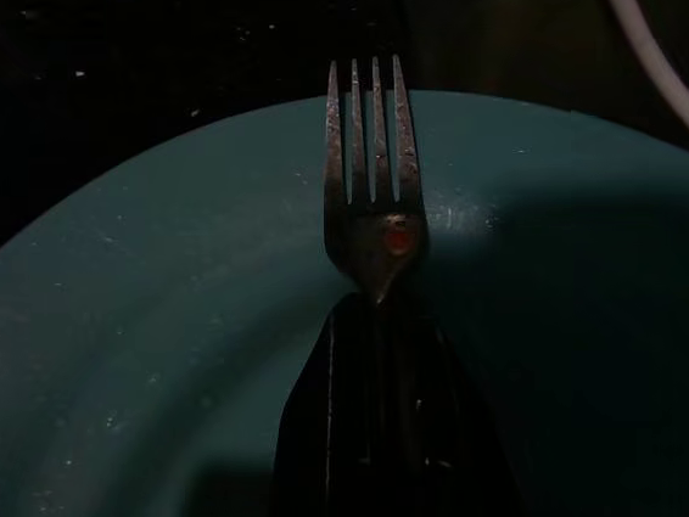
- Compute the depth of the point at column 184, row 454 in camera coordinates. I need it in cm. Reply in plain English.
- Seen from the camera, the point at column 184, row 454 lies at a depth of 10.3 centimetres.
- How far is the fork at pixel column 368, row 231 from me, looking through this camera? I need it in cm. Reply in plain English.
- In camera coordinates, the fork at pixel column 368, row 231 has a depth of 10.4 centimetres.
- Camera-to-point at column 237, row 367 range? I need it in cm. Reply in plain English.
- Looking through the camera, the point at column 237, row 367 is about 10.6 centimetres away.
